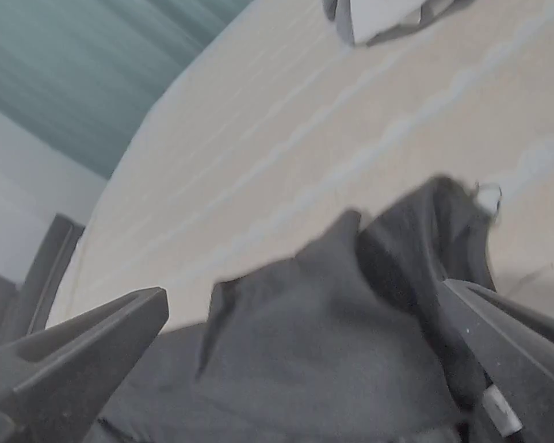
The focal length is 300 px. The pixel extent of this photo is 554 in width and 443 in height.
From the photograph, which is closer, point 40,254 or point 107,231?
point 107,231

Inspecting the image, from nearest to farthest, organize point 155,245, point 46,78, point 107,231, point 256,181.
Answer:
point 256,181
point 155,245
point 107,231
point 46,78

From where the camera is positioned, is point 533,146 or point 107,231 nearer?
point 533,146

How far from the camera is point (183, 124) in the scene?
2.238 ft

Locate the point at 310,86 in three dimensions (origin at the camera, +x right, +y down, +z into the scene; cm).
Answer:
(3.6, -14.6, 30.0)

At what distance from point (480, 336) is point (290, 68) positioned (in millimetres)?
376

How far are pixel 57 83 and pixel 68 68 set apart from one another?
0.571ft

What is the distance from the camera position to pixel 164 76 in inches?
62.13

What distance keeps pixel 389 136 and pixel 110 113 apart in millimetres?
2135

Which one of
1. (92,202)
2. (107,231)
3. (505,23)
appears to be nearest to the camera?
(505,23)

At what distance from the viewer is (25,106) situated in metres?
1.706

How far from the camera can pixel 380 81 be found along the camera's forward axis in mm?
219

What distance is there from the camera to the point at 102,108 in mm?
1773

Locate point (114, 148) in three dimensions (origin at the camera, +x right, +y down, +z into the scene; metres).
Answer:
(-1.258, -0.505, 2.087)

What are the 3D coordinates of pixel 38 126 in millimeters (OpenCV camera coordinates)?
(-1855, -609, 1868)

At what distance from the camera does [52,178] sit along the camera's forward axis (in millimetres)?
2051

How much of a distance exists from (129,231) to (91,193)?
2129 millimetres

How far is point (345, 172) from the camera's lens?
0.211 m

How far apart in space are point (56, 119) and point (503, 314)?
2553 millimetres

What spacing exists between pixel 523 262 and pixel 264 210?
200 millimetres

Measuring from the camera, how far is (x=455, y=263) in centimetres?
12.3

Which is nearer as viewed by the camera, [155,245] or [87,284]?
[155,245]

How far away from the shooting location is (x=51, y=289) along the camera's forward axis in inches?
74.12
